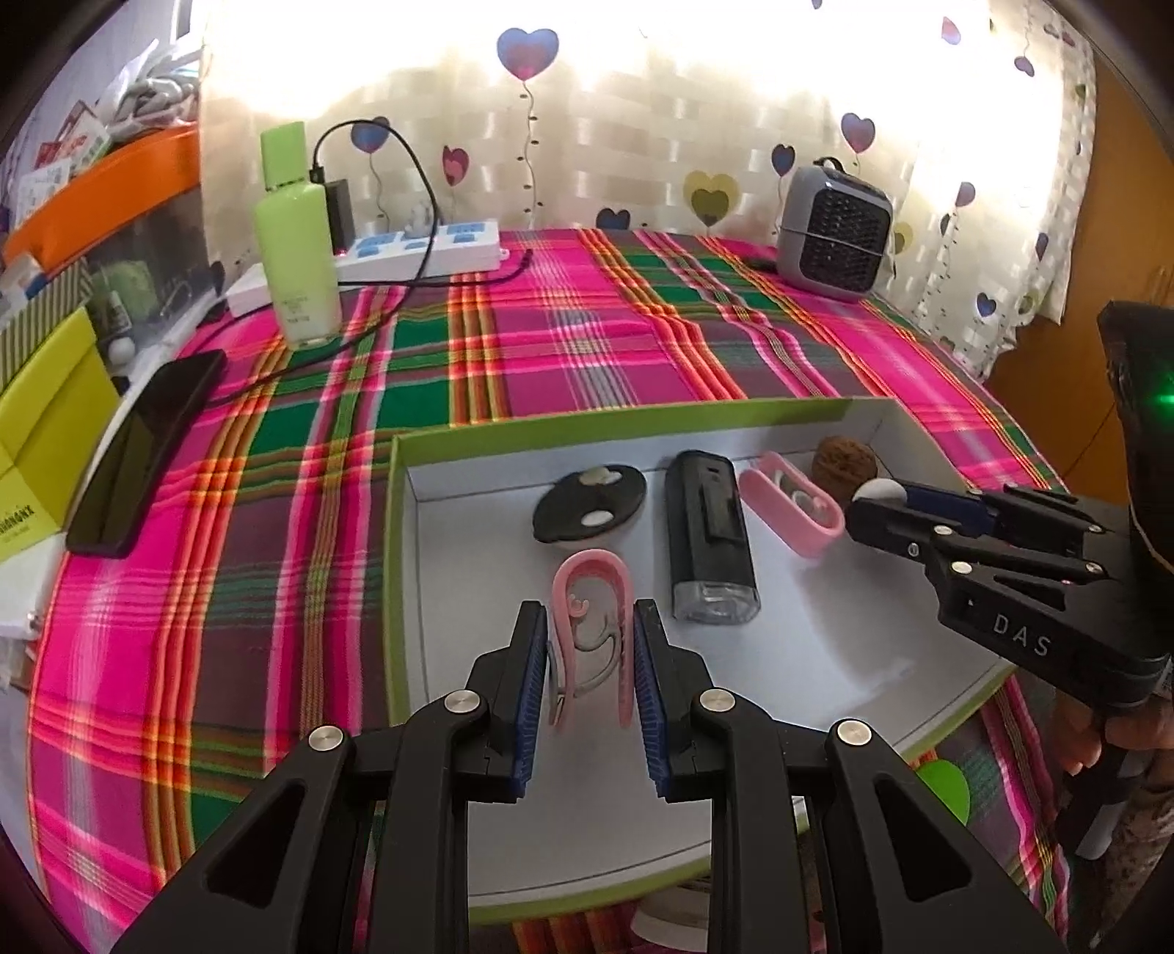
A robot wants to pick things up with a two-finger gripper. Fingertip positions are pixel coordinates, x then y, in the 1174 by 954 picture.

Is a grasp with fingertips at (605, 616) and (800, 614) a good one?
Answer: Yes

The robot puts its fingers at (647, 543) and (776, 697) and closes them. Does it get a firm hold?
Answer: No

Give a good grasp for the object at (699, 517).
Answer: [[634, 539], [759, 547]]

